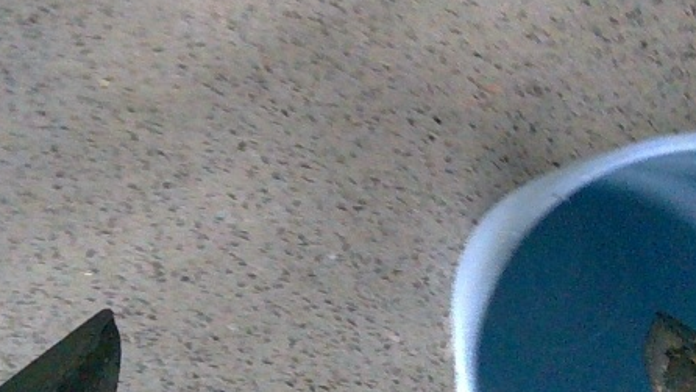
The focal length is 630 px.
approach-axis distance from the gripper tips to the light blue cup: 2.0 inches
lateral correction for the light blue cup: right
